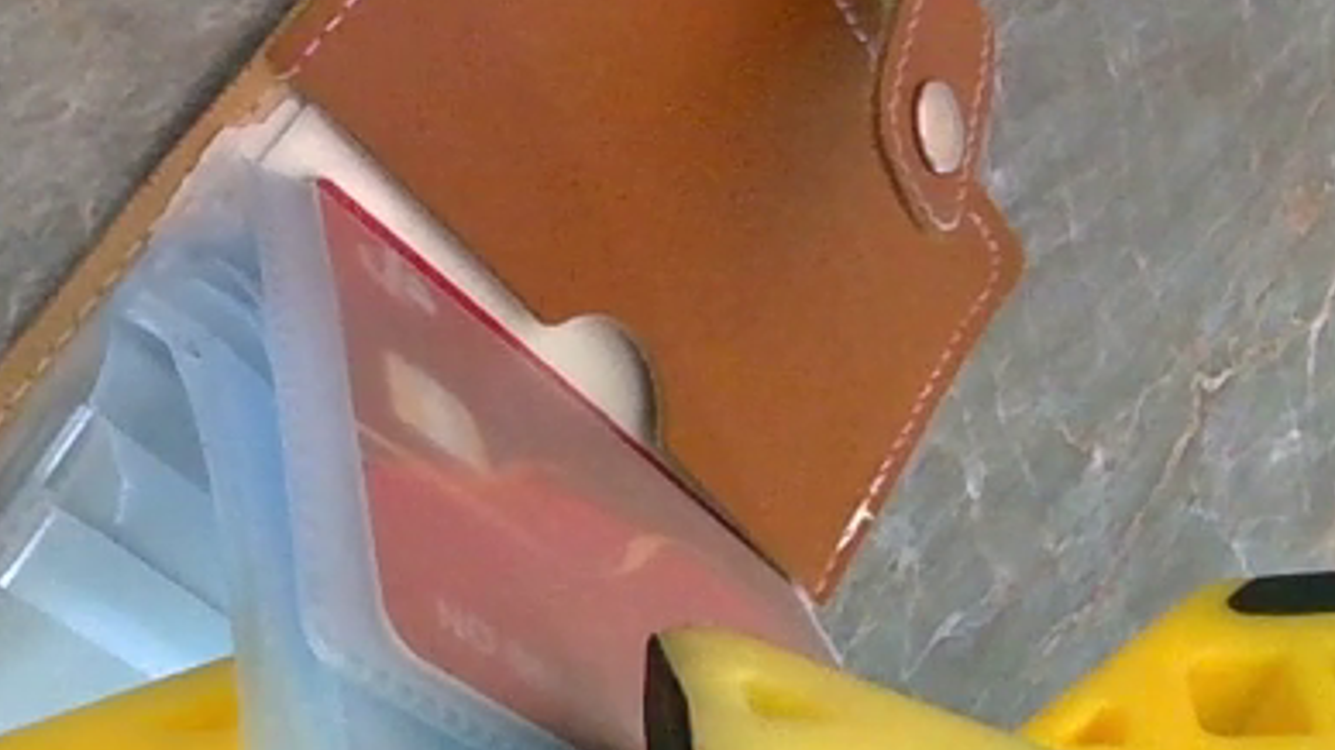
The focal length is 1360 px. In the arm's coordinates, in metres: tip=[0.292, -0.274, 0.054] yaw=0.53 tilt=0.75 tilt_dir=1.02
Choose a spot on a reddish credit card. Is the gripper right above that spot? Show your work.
Reddish credit card: pixel (535, 541)
Where the gripper would land: (485, 703)
Error right in the image ≈ 0.013 m
Error up in the image ≈ 0.006 m
Image right, in the arm's axes = (cos(yaw), sin(yaw)) = (cos(0.53), sin(0.53)) = (0.863, 0.506)
Image up, in the arm's axes = (-sin(yaw), cos(yaw)) = (-0.506, 0.863)
Move = error right * image right + error up * image up = 0.013 * (0.863, 0.506) + 0.006 * (-0.506, 0.863) = (0.008, 0.012) m
New position = tip + move = (0.292, -0.274) + (0.008, 0.012) = (0.300, -0.262) m
Distance to move = sqrt(0.008^2 + 0.012^2) = 0.014 m
Lined up (within 0.02 m)? 0.014 < 0.02, so yes
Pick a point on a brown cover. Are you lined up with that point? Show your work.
Brown cover: pixel (610, 46)
Where the gripper would land: (485, 703)
Error right in the image ≈ 0.045 m
Error up in the image ≈ 0.045 m
Image right, in the arm's axes = (cos(yaw), sin(yaw)) = (cos(0.53), sin(0.53)) = (0.863, 0.506)
Image up, in the arm's axes = (-sin(yaw), cos(yaw)) = (-0.506, 0.863)
Move = error right * image right + error up * image up = 0.045 * (0.863, 0.506) + 0.045 * (-0.506, 0.863) = (0.016, 0.062) m
New position = tip + move = (0.292, -0.274) + (0.016, 0.062) = (0.308, -0.212) m
Distance to move = sqrt(0.016^2 + 0.062^2) = 0.064 m
Lined up (within 0.02 m)? 0.064 >= 0.02, so no
